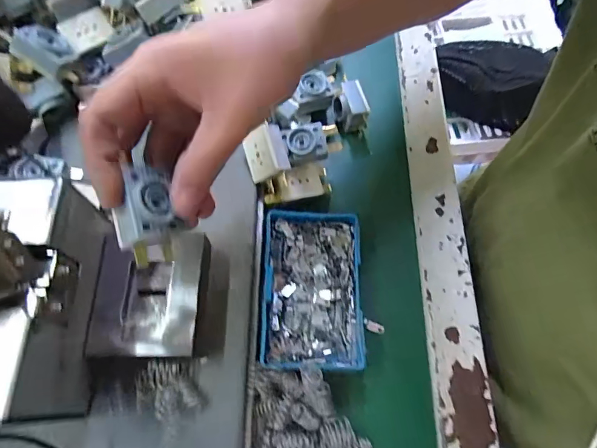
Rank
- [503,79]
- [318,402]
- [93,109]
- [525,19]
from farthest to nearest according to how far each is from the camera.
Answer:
1. [525,19]
2. [503,79]
3. [318,402]
4. [93,109]

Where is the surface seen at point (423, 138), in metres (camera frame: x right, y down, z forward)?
(0.115, -0.079, 0.380)

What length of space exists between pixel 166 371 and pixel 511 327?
0.851 feet

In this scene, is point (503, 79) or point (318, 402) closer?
point (318, 402)

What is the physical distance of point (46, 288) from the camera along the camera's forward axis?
0.218m

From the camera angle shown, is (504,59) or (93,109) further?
(504,59)

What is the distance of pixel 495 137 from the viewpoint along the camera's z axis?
0.623m

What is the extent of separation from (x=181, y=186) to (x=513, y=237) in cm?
25.8

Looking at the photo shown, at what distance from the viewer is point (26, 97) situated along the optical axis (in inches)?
12.81

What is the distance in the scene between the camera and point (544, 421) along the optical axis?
0.294 meters

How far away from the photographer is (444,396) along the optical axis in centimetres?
29.1

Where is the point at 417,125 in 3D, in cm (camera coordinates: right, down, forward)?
(11.1, -9.2, 38.5)

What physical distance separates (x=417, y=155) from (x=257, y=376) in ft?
0.756

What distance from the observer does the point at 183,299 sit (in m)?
0.264

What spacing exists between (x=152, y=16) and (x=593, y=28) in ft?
1.035

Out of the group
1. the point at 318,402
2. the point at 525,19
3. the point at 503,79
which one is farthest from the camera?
the point at 525,19

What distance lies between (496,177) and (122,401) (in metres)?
0.350

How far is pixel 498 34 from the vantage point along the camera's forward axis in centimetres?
73.9

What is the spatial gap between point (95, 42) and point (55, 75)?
0.141 feet

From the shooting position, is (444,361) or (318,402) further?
(444,361)

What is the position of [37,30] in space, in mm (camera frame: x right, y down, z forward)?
(-198, -147, 314)

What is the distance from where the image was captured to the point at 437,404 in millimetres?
289

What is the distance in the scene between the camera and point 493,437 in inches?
11.06
